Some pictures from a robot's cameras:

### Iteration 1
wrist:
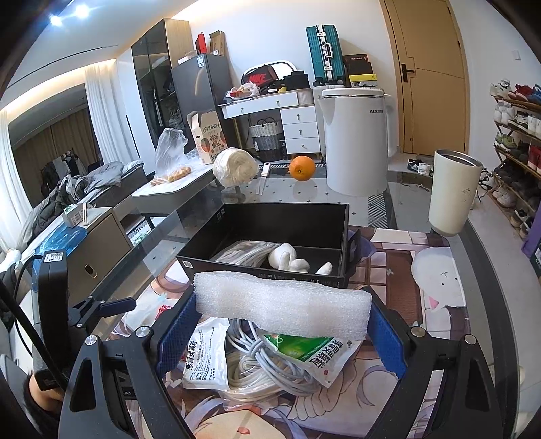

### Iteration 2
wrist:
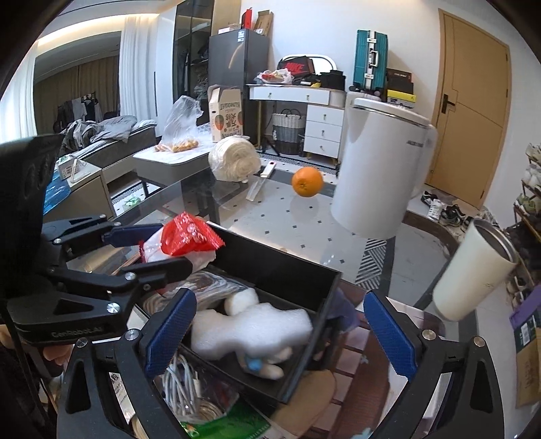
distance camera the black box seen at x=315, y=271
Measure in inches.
7.2 inches
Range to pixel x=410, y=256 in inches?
12.1 inches
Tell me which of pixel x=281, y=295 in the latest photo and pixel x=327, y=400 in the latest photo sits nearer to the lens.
pixel x=327, y=400 in the latest photo
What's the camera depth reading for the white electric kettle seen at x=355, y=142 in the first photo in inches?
13.8 inches
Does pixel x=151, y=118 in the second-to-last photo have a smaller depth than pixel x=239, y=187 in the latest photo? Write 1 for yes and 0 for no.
0
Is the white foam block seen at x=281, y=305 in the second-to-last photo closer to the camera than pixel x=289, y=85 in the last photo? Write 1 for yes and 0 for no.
1
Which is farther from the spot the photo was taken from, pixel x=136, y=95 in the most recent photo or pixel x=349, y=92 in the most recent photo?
pixel x=136, y=95 in the most recent photo
